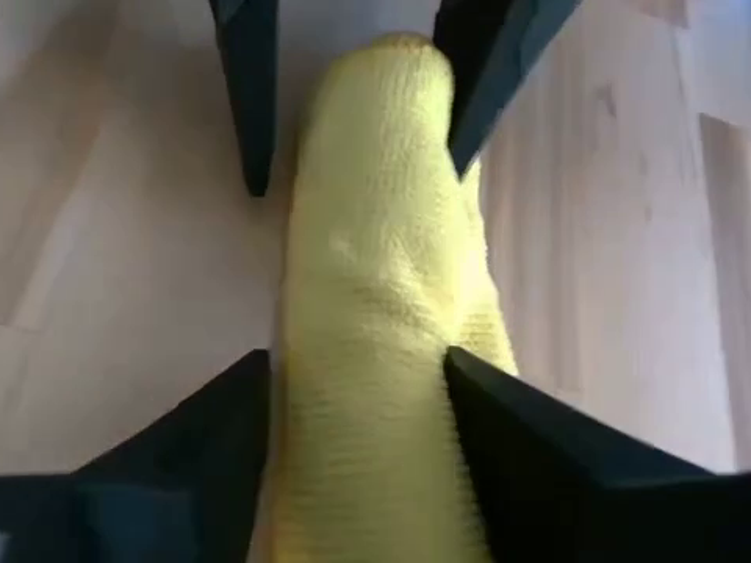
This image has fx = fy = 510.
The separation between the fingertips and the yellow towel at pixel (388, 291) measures 0.023 meters.
